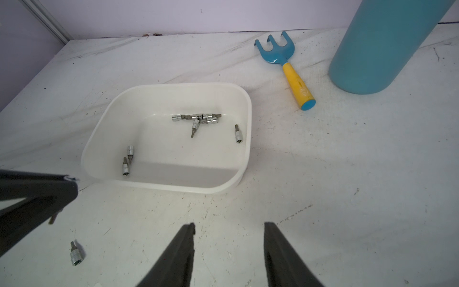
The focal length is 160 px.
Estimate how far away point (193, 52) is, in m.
0.421
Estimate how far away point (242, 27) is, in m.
0.416
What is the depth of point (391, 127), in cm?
25.1
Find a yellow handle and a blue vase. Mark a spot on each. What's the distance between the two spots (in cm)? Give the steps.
Yellow handle: pixel (303, 96), depth ≈ 27.4 cm
Blue vase: pixel (391, 26), depth ≈ 19.9 cm
Difference in the image plane ≈ 9.6 cm
Depth difference = 27.4 - 19.9 = 7.5 cm
Total distance = sqrt(difference in the image plane^2 + depth difference^2) = sqrt(9.6^2 + 7.5^2) = 12.2 cm
